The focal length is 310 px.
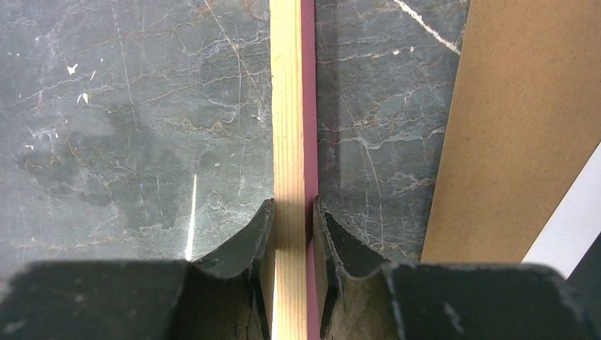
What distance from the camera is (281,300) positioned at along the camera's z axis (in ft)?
0.468

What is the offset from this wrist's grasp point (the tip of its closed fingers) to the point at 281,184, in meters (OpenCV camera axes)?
(-0.006, -0.011, -0.012)

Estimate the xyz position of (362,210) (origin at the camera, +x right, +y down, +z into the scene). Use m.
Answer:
(0.032, 0.020, 0.154)

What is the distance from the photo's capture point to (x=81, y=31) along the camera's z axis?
21.8cm

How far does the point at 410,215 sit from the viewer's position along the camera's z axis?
0.146 metres

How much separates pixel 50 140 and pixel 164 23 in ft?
0.442

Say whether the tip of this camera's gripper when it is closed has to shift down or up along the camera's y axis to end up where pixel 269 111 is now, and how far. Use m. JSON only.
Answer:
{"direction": "up", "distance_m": 0.050}

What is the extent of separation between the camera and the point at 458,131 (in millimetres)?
134

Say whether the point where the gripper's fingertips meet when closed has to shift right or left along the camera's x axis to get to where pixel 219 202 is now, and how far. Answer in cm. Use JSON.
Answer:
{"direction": "left", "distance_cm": 4.6}

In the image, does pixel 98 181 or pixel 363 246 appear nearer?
pixel 363 246

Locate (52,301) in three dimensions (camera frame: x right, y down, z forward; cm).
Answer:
(-2.5, 1.3, 3.1)

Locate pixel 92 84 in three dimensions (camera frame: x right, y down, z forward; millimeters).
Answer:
(-147, -62, 216)

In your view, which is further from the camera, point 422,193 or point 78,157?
point 78,157

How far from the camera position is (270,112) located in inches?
6.65

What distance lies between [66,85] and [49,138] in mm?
45

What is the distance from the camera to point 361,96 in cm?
15.2

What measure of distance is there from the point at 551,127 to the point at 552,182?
2.2 centimetres

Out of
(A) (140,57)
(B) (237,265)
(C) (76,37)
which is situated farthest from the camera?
(C) (76,37)

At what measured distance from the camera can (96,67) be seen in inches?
8.43

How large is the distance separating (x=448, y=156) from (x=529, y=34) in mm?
57

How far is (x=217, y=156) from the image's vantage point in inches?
7.17

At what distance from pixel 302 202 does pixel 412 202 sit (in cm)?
5.3

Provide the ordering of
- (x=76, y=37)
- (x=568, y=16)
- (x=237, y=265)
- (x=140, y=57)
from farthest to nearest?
(x=76, y=37)
(x=140, y=57)
(x=568, y=16)
(x=237, y=265)

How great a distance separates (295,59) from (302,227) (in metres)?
0.075

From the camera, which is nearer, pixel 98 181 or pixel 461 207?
pixel 461 207

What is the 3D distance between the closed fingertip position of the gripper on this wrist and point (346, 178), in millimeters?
29

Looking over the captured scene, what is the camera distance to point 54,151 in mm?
234
